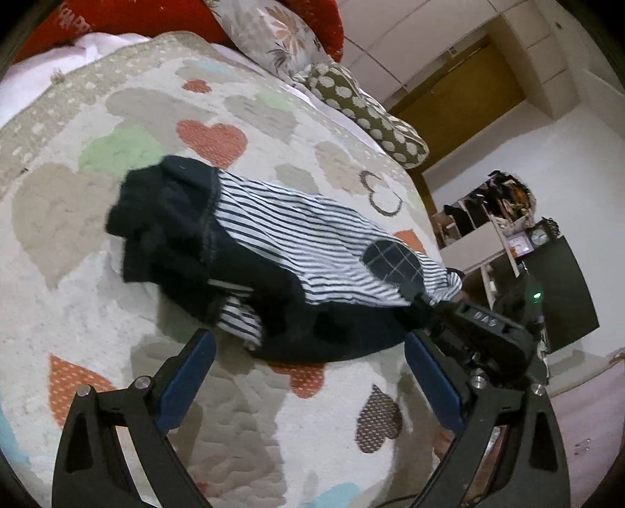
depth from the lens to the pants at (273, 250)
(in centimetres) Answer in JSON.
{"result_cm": 19.0}
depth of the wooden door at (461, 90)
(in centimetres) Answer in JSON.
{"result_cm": 175.8}
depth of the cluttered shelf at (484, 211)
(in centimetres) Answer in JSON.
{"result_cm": 167.9}
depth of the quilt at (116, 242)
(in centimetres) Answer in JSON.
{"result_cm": 13.4}
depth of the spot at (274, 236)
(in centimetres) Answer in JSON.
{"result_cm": 20.1}
